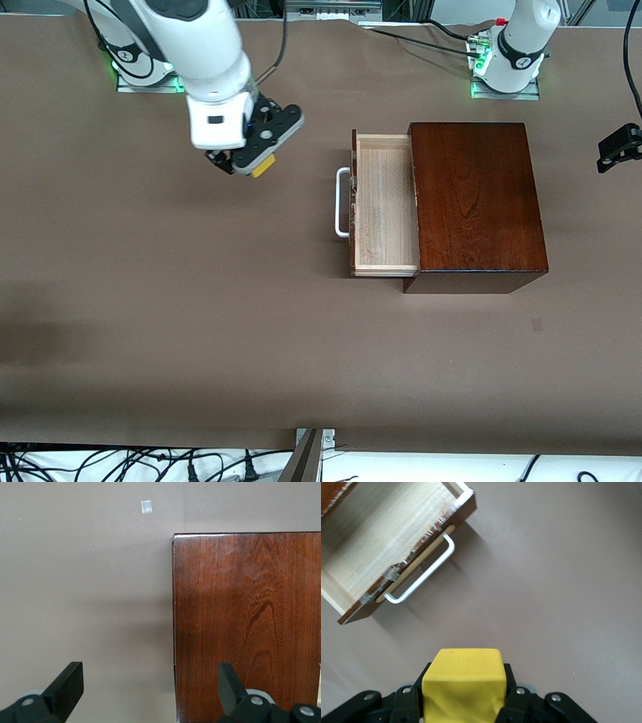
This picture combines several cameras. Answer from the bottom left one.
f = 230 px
The approach-axis offset between the TCP and the box located at (250,622) is 22.2 cm.
To line the gripper up with the box located at (250,622), it needs to move 15.3 cm right.
